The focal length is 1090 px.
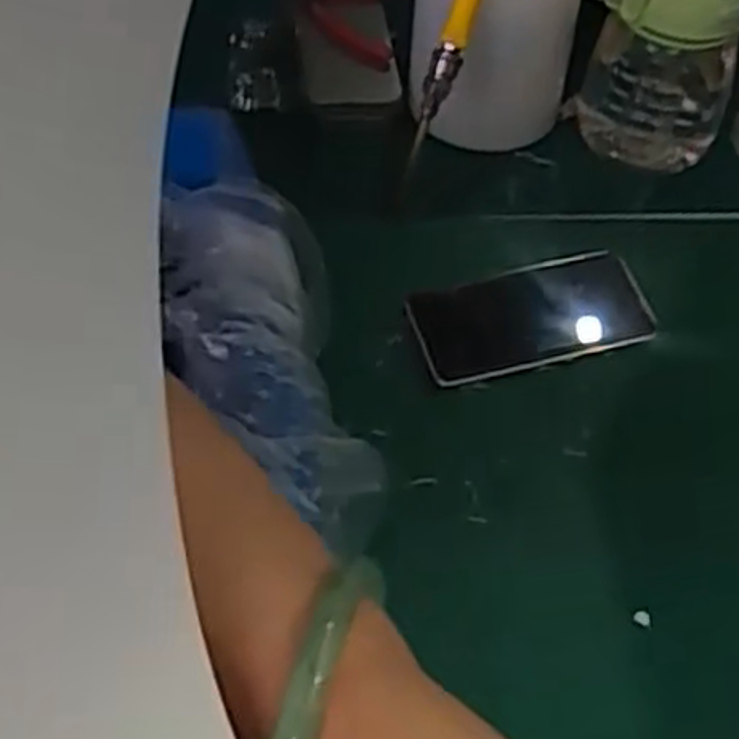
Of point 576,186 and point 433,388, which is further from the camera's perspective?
point 576,186

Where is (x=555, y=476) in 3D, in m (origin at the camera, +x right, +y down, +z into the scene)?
(0.114, 0.065, 0.665)

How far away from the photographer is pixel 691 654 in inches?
23.66

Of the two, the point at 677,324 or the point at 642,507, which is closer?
the point at 642,507

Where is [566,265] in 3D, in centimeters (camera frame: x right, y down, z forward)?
(13.6, -7.2, 74.5)

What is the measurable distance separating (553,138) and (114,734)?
70.2 cm

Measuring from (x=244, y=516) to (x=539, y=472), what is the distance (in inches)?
15.70

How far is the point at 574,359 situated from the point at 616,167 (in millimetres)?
215

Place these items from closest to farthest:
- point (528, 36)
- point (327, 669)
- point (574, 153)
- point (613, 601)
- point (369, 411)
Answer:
point (327, 669)
point (613, 601)
point (369, 411)
point (528, 36)
point (574, 153)

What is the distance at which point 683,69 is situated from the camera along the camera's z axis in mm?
798

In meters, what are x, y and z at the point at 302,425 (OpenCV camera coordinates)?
(-0.035, 0.029, 0.563)

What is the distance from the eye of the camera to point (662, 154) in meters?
0.835

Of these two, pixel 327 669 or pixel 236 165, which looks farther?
pixel 236 165

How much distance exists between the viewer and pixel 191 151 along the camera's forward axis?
2.311ft

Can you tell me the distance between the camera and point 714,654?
1.970ft

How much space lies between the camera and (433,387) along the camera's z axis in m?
0.696

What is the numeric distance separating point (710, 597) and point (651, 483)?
0.255 feet

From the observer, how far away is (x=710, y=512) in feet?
2.124

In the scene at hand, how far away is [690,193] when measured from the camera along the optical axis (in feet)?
2.676

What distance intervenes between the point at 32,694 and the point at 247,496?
0.277 feet

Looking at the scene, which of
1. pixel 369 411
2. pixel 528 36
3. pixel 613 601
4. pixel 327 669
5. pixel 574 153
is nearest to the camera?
pixel 327 669

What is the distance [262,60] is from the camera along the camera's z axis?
906mm

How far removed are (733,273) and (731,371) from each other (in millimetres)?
105
